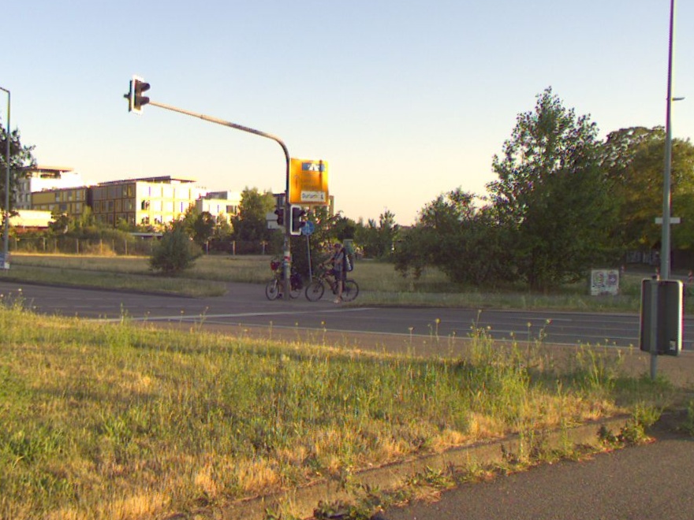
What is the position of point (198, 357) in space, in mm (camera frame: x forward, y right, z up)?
(8748, -1685, -1064)

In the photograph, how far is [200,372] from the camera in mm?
7892

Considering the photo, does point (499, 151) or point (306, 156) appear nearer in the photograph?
point (306, 156)

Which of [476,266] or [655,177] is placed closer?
[476,266]

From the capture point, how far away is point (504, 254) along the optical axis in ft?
109

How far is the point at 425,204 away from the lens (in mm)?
32991

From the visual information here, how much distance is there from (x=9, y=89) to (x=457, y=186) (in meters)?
23.4

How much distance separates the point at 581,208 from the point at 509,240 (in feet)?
9.42

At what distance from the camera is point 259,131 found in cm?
2530

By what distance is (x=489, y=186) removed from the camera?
32642mm

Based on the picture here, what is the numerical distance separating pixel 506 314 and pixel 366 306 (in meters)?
4.20

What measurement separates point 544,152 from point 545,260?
4148 mm

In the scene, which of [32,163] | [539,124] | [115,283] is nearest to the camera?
[115,283]

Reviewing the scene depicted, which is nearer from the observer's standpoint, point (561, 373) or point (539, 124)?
point (561, 373)

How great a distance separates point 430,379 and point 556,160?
2528 centimetres

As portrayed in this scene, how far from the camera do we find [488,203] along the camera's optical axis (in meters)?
32.9

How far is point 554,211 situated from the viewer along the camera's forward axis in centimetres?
3234

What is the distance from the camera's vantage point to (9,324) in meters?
11.6

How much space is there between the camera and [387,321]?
18237 millimetres

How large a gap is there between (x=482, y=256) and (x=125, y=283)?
47.9 ft

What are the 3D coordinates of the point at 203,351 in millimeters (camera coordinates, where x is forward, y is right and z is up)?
(9268, -1718, -1062)

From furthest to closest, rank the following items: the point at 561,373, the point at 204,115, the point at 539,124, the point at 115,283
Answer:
1. the point at 539,124
2. the point at 115,283
3. the point at 204,115
4. the point at 561,373

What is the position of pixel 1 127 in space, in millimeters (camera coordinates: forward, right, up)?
(41857, -19547, 7342)
